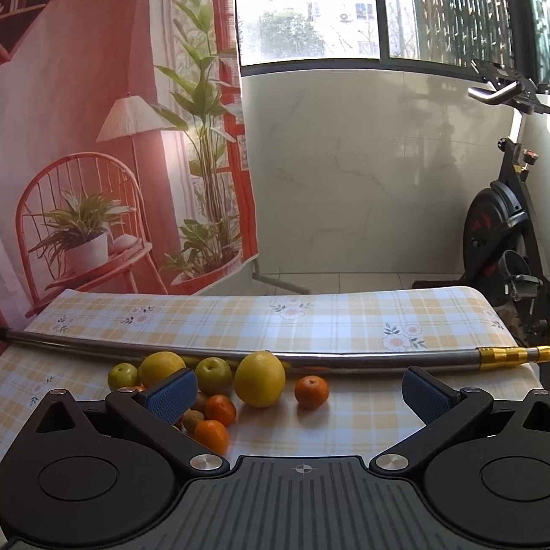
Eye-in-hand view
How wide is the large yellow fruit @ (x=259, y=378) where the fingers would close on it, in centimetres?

~5.6 centimetres

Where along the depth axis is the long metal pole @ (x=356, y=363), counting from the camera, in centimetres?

~36.8 centimetres

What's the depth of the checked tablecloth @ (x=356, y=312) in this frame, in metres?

~0.495 metres

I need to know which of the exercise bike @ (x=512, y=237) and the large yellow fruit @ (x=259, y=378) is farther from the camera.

The exercise bike

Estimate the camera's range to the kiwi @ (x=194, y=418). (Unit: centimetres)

~31.2 centimetres

